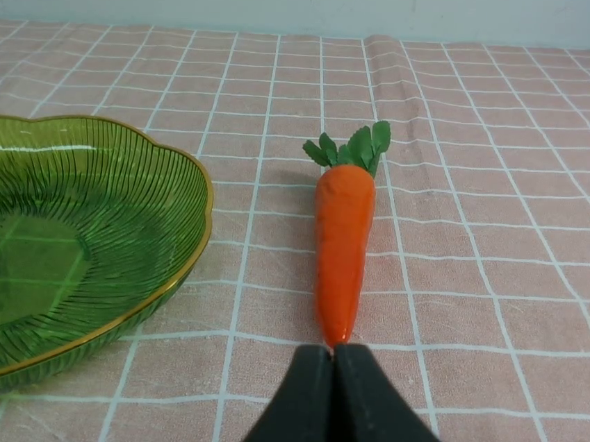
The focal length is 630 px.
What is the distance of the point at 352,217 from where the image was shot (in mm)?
363

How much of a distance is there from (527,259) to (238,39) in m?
0.451

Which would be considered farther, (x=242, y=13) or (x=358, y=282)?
(x=242, y=13)

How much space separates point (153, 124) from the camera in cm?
53.5

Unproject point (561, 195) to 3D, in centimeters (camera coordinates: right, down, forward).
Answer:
(19.4, -1.9, 45.7)

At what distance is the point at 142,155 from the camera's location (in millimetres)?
427

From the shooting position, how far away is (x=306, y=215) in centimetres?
42.8

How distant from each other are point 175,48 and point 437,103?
0.290 m

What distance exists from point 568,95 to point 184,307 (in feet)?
1.476

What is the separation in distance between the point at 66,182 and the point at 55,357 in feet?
0.639

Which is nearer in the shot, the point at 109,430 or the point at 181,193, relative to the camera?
the point at 109,430

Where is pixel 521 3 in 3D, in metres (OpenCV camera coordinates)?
(0.252, -0.243, 0.702)

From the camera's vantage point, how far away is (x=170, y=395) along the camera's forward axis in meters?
0.295

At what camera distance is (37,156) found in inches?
17.19

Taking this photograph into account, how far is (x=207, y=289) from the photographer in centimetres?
35.8

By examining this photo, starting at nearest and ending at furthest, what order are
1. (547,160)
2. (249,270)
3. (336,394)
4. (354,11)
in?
(336,394) < (249,270) < (547,160) < (354,11)

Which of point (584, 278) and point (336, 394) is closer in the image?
point (336, 394)

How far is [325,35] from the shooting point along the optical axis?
738 mm

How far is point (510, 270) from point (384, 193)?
0.110m

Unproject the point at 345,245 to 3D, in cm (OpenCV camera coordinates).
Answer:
(2.8, 1.4, 34.8)

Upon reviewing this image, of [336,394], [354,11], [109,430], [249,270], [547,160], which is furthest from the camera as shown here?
[354,11]

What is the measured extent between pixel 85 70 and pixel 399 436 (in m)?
0.611

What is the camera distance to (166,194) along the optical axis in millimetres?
407
